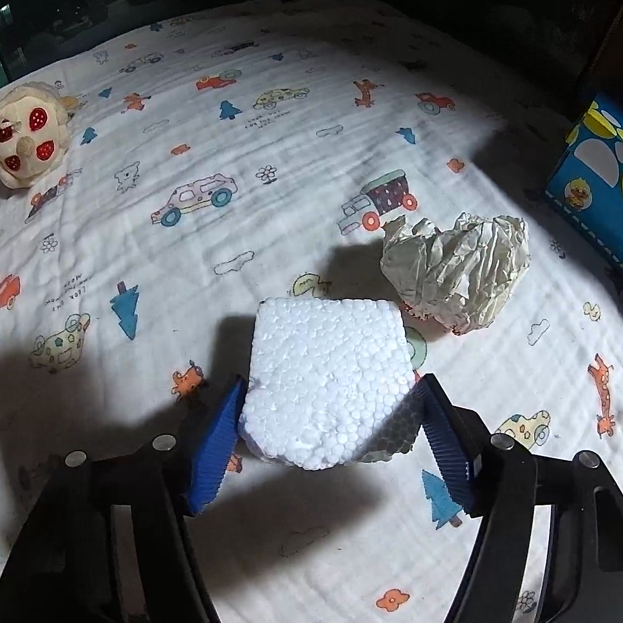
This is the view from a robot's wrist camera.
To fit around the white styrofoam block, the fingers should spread 5.7 cm.
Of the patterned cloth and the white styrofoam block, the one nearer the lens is the white styrofoam block.
